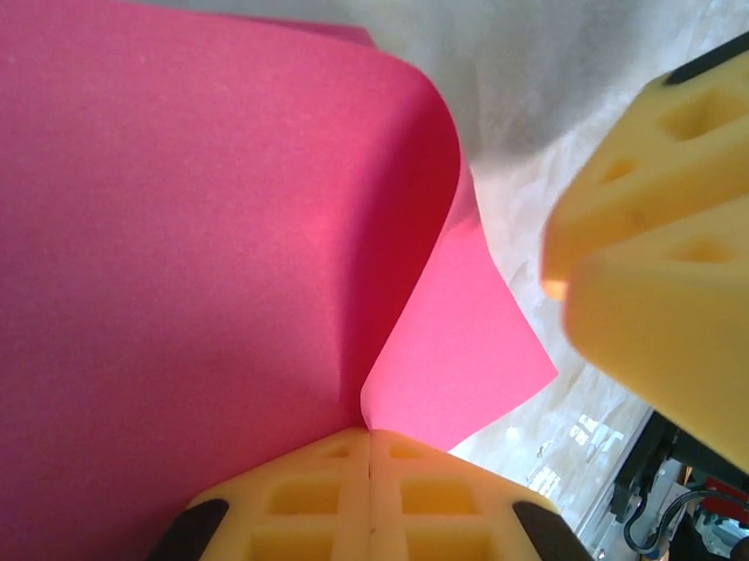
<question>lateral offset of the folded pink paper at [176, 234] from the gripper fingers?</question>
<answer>left 24 mm</answer>
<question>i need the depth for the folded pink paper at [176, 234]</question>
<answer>roughly 56 mm</answer>
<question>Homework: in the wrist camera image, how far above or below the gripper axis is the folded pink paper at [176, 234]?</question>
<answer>up 53 mm</answer>
